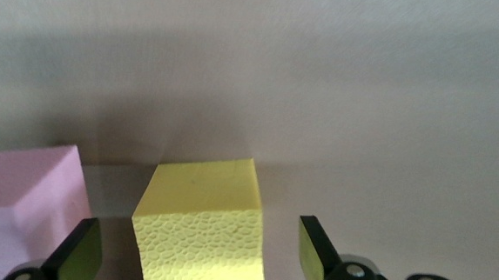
Operator question: is the pale pink block located at (30, 201) to the gripper's left in this view?
a: No
b: Yes
b
What's the fingertip-to-target distance if the target is the yellow block located at (198, 216) in mm?
12 mm.
Vertical offset of the pale pink block located at (30, 201) w.r.t. gripper axis, end-effector frame. Give it in mm.
Up 18 mm.
